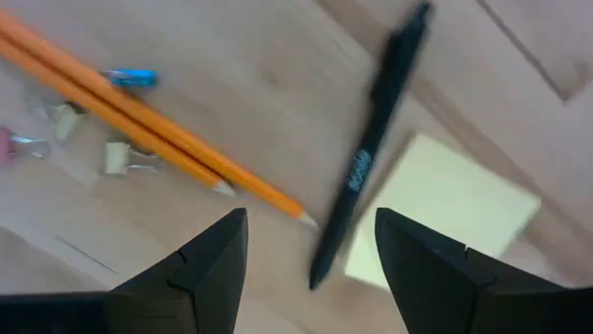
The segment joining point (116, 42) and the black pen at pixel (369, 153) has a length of 120 millimetres.
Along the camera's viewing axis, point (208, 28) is 132 millimetres out.
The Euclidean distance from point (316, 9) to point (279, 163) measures 68 millimetres.
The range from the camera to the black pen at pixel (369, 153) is 151 millimetres.
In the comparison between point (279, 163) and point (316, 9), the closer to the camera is point (316, 9).
